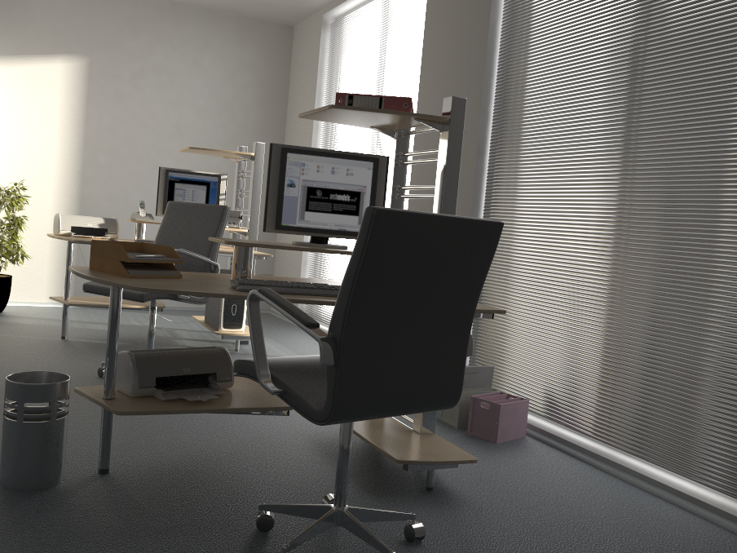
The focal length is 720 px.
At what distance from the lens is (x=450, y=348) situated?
2136 mm

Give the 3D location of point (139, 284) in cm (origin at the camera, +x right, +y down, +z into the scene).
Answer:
(-78, 3, 245)

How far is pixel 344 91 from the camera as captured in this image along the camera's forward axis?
639 centimetres

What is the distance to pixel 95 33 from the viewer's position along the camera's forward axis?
21.8ft

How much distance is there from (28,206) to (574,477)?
17.9 feet

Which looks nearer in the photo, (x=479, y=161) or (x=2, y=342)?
(x=479, y=161)

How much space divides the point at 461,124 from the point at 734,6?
1.16 meters

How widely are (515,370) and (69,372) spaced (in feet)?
8.39

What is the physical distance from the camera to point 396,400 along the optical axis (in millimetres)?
2030

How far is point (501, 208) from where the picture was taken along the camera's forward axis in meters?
4.20

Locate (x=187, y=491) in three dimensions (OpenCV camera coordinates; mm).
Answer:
(-646, 765, 2584)

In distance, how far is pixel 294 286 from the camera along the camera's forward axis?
2.63m

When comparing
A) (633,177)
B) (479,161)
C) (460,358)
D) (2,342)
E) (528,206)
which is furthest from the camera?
(2,342)

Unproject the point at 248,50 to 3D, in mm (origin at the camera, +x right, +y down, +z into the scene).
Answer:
(-1215, -2279, 7270)

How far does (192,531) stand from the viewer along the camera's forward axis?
227 cm

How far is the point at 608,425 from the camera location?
3367 mm

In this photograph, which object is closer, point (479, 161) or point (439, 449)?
point (439, 449)

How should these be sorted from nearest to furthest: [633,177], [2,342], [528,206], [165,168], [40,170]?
[633,177]
[528,206]
[2,342]
[165,168]
[40,170]

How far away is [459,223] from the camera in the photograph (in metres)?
1.97

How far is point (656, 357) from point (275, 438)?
67.7 inches

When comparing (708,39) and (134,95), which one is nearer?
(708,39)

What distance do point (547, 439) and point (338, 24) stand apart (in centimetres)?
441

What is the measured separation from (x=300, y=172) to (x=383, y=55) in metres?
2.95
